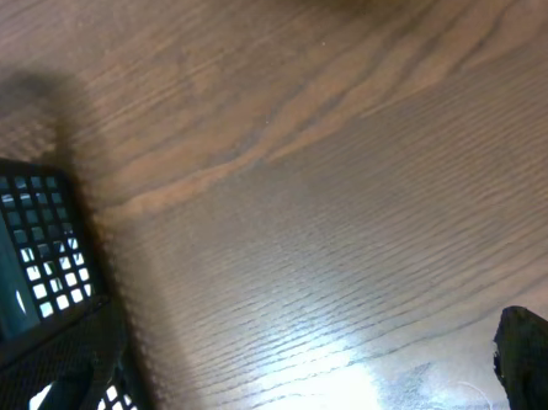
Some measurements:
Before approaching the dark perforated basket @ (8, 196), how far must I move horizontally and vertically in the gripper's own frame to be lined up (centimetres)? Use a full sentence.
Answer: Aligning the claw with the dark perforated basket @ (8, 196) in the tool frame takes 19.3 cm to the left and 4.0 cm down.
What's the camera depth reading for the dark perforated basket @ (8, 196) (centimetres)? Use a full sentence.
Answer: The camera sees the dark perforated basket @ (8, 196) at a depth of 25.5 cm.
